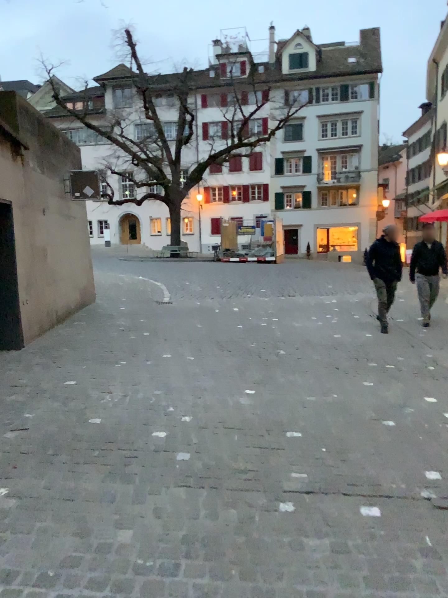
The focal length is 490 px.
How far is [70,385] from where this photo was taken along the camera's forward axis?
459cm

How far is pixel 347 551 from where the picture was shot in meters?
2.17

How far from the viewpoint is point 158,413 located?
153 inches

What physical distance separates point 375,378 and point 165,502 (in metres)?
2.96

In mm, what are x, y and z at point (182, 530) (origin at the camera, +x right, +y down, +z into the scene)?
(-193, 1120, 2324)

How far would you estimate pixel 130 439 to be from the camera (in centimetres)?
337

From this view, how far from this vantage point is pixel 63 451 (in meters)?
3.17

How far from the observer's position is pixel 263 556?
2.14 meters

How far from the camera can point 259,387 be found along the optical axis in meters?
4.60

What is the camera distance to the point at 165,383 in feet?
15.5

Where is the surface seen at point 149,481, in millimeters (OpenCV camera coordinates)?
(-416, 1065, 2783)

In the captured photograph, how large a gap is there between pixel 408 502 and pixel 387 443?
2.57 feet

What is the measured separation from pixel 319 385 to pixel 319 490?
202 centimetres

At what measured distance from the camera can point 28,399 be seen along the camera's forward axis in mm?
4211

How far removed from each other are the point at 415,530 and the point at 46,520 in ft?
5.78

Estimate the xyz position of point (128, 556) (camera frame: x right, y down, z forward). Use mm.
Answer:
(-407, 1132, 2119)

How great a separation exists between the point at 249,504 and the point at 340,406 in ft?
5.83
